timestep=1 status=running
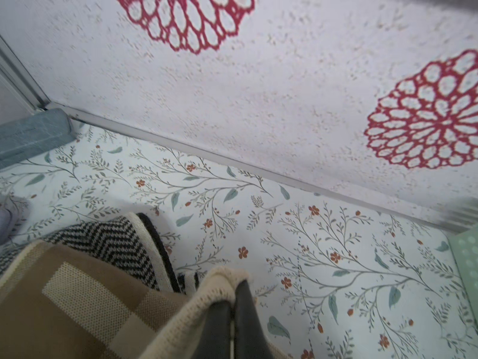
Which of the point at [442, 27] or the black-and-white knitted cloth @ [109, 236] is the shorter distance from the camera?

The point at [442, 27]

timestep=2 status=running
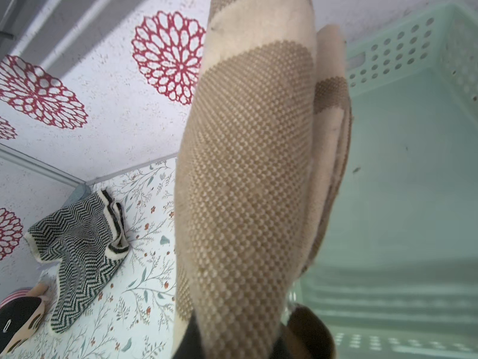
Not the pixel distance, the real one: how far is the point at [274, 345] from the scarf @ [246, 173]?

Approx. 5.1 cm

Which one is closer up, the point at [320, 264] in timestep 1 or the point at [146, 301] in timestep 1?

The point at [146, 301] in timestep 1

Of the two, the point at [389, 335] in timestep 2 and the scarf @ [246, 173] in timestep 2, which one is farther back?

The point at [389, 335] in timestep 2

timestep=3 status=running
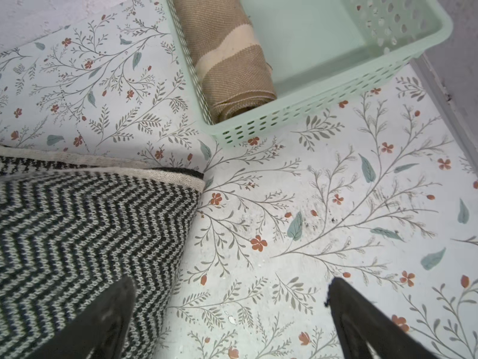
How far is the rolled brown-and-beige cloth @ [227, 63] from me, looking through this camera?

Approx. 22.6 cm

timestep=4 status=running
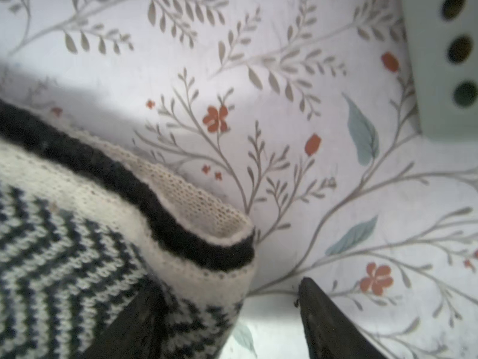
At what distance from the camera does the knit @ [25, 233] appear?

Approx. 9.0 cm

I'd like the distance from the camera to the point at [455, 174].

Approx. 9.9 cm

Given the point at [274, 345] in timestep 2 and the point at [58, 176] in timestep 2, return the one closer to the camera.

The point at [274, 345] in timestep 2

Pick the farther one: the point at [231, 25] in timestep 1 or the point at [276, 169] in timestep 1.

The point at [276, 169] in timestep 1

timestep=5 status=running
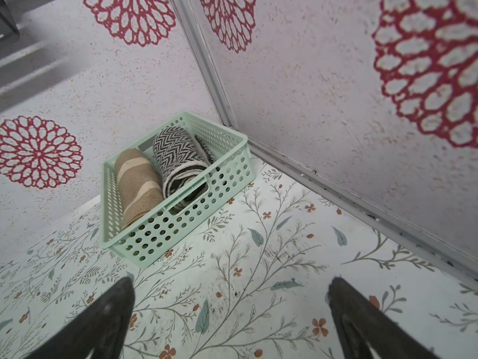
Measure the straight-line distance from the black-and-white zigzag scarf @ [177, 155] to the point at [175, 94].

Approx. 26.3 cm

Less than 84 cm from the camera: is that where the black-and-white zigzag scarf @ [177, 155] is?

Yes

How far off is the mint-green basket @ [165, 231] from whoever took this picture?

Approx. 30.4 cm

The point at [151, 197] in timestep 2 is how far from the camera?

Approx. 52.7 cm

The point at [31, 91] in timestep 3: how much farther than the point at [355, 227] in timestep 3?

Approx. 10.3 cm

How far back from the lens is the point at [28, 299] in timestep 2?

Approx. 52.0 cm

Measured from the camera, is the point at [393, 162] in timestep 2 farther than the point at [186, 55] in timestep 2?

No

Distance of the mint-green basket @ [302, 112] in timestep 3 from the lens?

Approx. 25.5 cm

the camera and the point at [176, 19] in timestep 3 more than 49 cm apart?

No

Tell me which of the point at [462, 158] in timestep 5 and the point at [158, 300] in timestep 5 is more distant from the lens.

The point at [158, 300] in timestep 5

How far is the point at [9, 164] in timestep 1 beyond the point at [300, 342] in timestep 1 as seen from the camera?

Approx. 8.3 cm

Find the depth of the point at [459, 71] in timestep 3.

Approx. 28.6 cm

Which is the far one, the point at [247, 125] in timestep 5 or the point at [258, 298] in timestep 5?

The point at [247, 125] in timestep 5

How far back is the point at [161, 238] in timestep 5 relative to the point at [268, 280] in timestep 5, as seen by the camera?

Approx. 6.5 cm

